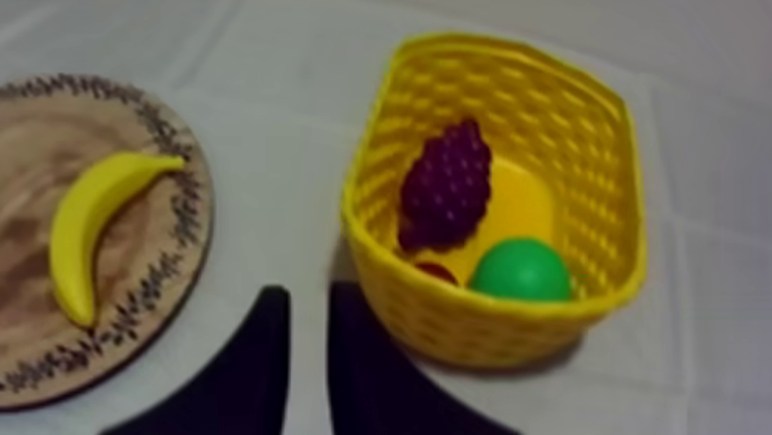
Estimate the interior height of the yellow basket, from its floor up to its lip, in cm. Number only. 10.1
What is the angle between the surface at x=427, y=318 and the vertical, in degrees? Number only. 8
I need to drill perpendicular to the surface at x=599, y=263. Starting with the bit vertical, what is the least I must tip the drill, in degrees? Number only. 77
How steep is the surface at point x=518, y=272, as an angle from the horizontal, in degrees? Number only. 20
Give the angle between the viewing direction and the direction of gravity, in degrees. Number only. 38
